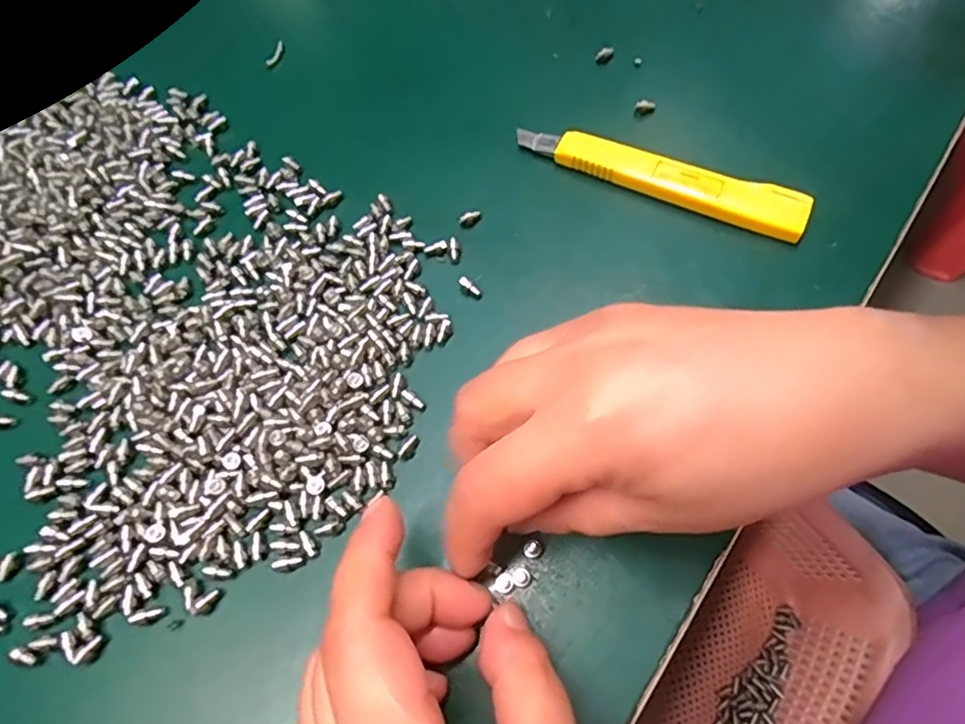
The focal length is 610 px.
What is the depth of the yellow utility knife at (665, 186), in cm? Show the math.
Opposite edges: (516, 130), (807, 222)
Actual size across the view ≈ 13.6 cm
Size in the image = √((807 − 516)² + (222 − 130)²) = 305 px
Depth = focal length × actual size / size in the image = 610 × 13.6 / 305 = 27.2 cm
